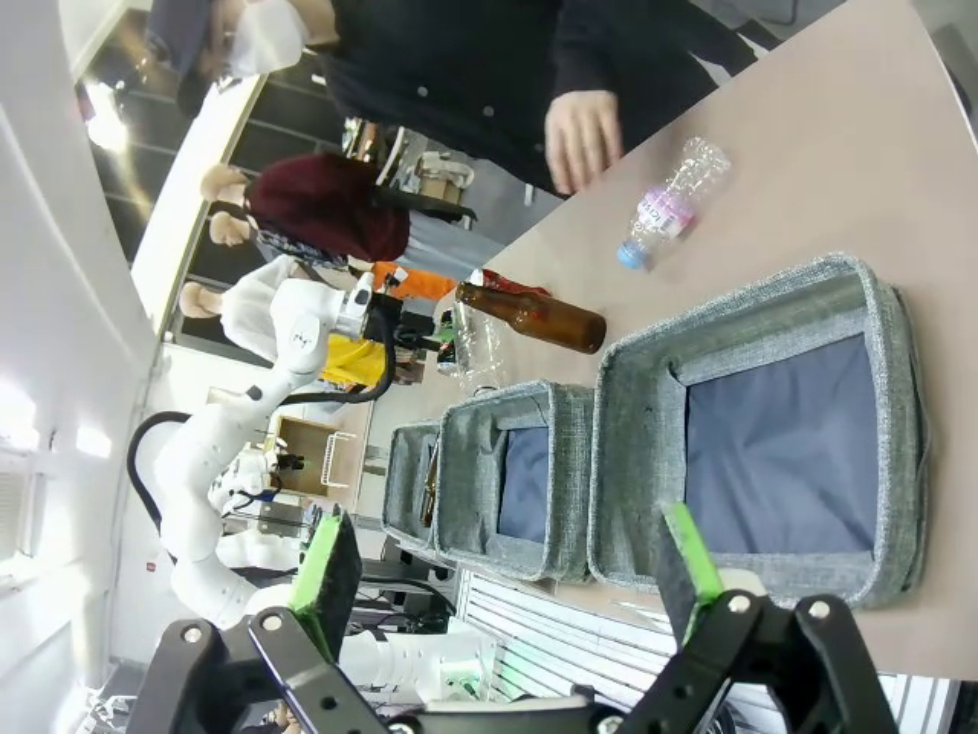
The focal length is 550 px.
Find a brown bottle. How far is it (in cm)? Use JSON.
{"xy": [547, 320], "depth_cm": 66.5}
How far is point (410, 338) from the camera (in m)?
1.05
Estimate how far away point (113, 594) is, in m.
4.64
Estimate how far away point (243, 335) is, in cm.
256.0
